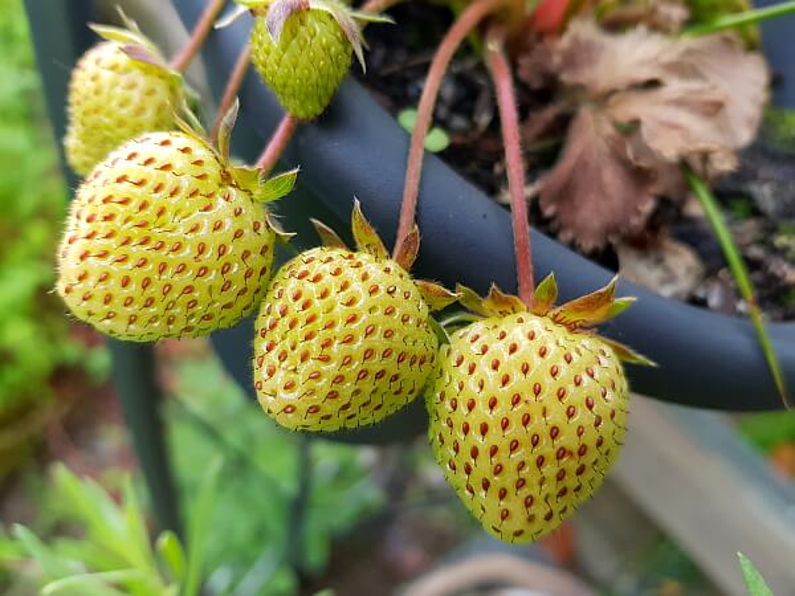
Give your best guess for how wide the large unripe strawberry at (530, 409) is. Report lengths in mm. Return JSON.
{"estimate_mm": 25}
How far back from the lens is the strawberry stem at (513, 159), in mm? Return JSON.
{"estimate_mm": 176}
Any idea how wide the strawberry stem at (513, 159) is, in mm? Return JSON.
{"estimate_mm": 2}
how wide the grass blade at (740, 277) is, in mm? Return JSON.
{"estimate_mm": 2}
